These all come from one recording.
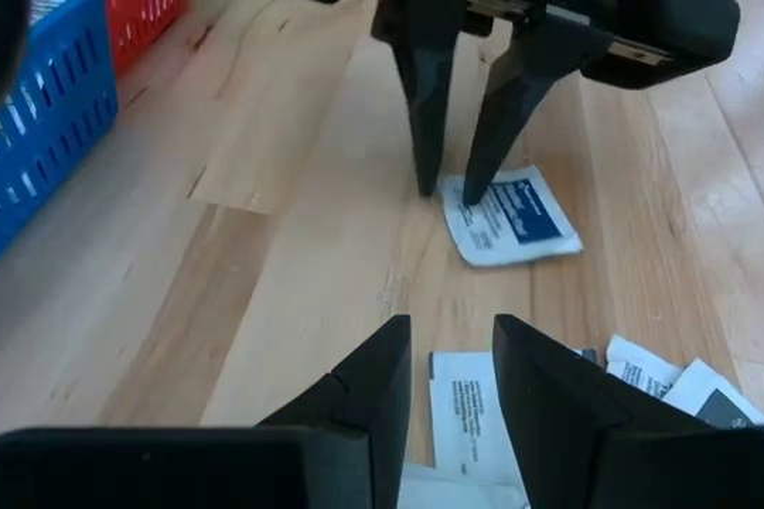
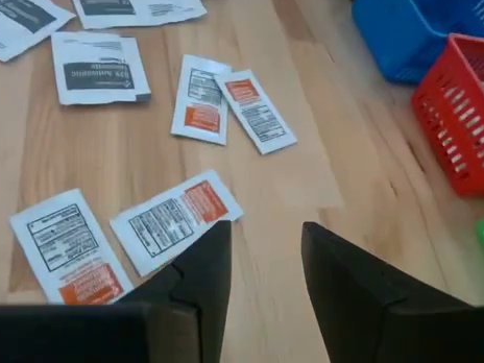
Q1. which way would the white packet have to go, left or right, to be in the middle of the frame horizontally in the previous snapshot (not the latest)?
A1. left

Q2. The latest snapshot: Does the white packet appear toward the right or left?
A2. left

